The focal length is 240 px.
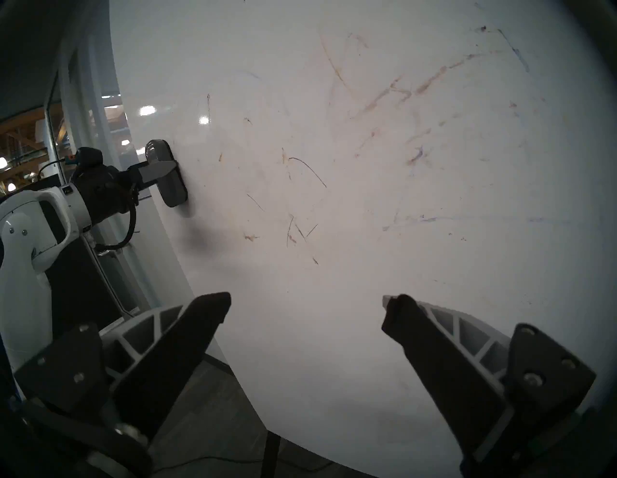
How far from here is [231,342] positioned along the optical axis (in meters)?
0.587

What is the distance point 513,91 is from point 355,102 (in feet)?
0.462

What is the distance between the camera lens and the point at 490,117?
0.556 feet

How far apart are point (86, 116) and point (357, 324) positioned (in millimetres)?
1895

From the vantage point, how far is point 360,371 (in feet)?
1.253

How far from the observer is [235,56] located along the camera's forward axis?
264 millimetres

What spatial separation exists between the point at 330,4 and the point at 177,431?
1850mm

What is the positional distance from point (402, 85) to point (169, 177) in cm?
39.4

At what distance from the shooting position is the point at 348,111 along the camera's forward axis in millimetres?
229

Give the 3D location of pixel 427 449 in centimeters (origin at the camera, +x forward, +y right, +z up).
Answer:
(38.8, 25.3, -44.8)

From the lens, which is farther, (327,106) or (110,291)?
(110,291)

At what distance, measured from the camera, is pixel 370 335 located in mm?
337

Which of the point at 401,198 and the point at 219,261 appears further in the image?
the point at 219,261

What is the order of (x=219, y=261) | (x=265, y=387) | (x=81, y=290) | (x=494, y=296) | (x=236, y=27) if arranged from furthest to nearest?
(x=81, y=290) → (x=265, y=387) → (x=219, y=261) → (x=236, y=27) → (x=494, y=296)

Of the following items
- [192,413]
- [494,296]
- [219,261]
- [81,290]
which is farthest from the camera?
[81,290]

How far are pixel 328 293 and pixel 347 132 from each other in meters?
0.220

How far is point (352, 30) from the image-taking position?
193 mm

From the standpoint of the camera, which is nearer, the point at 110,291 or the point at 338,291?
the point at 338,291

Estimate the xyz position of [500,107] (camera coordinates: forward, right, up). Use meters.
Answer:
(0.162, 0.161, 0.105)

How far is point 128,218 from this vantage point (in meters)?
1.349

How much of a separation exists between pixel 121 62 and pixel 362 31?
19.34 inches

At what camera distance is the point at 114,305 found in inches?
88.09

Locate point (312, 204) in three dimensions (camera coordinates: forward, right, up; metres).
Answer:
(0.296, 0.009, 0.038)
